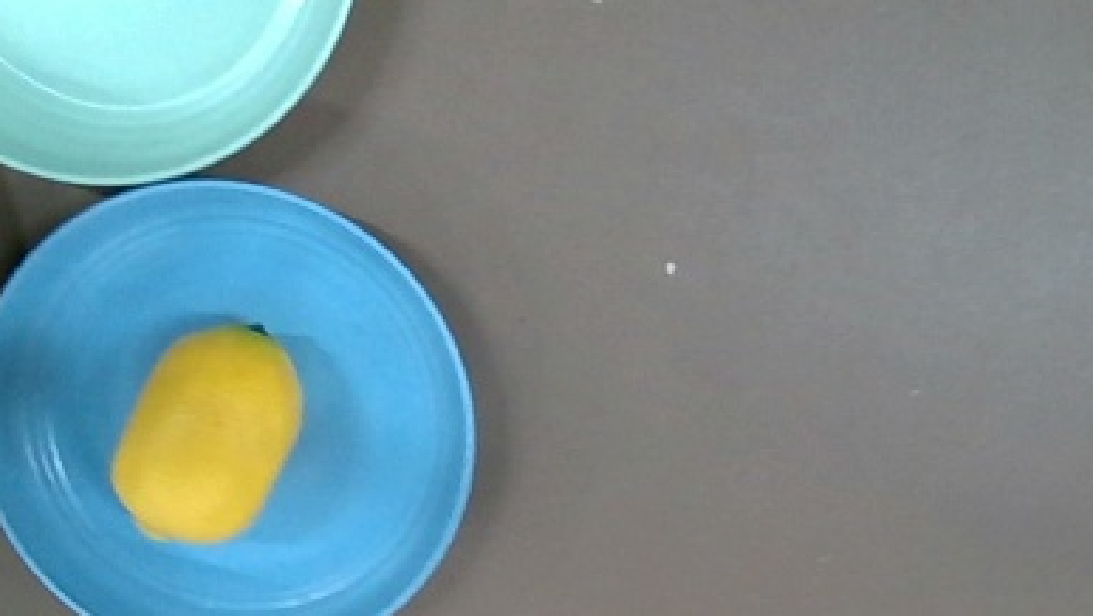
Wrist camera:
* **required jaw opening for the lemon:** 5cm
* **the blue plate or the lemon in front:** the lemon
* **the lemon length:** 9cm
